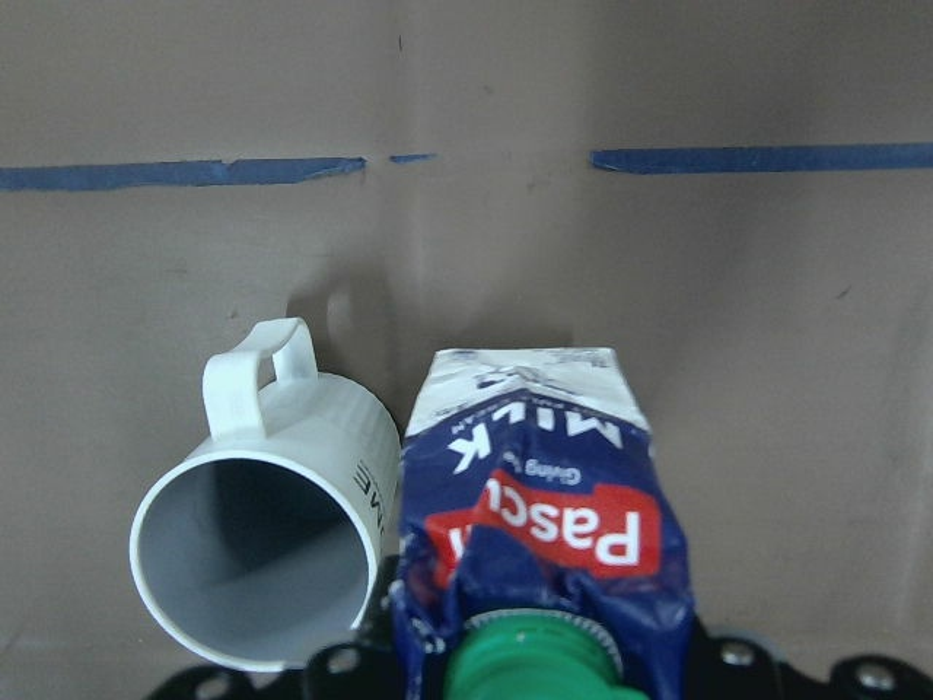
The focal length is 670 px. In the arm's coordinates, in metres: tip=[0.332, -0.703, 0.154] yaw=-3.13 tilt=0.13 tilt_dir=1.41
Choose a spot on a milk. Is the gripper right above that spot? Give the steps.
Milk: at (541, 524)
Going straight down, the gripper lands at: (504, 404)
Error right in the picture ≈ 0.003 m
Error up in the picture ≈ 0.028 m, ignoring height (the point only appears below the landing spot because of the viewpoint)
Picture right, in the arm's axes = (cos(yaw), sin(yaw)) = (cos(-3.13), sin(-3.13)) = (-1.000, -0.012)
Picture up, in the arm's axes = (-sin(yaw), cos(yaw)) = (0.012, -1.000)
Move = error right · picture right + error up · picture up = 0.003 · (-1.000, -0.012) + 0.028 · (0.012, -1.000) = (-0.003, -0.028) m
Target = tip + move = (0.332, -0.703) + (-0.003, -0.028) = (0.329, -0.731) m
Distance to move = √((-0.003)² + (-0.028)²) = 0.028 m
Lined up (within 0.02 m)? 0.028 ≥ 0.02, so no
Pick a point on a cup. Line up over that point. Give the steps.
Cup: at (264, 547)
Going straight down, the gripper lands at: (504, 404)
Error right in the picture ≈ -0.104 m
Error up in the picture ≈ -0.052 m
Picture right, in the arm's axes = (cos(yaw), sin(yaw)) = (cos(-3.13), sin(-3.13)) = (-1.000, -0.012)
Picture up, in the arm's axes = (-sin(yaw), cos(yaw)) = (0.012, -1.000)
Move = error right · picture right + error up · picture up = -0.104 · (-1.000, -0.012) + (-0.052) · (0.012, -1.000) = (0.103, 0.053) m
Target = tip + move = (0.332, -0.703) + (0.103, 0.053) = (0.435, -0.650) m
Distance to move = √(0.103² + 0.053²) = 0.116 m
Lined up already (within 0.02 m)? 0.116 ≥ 0.02, so no
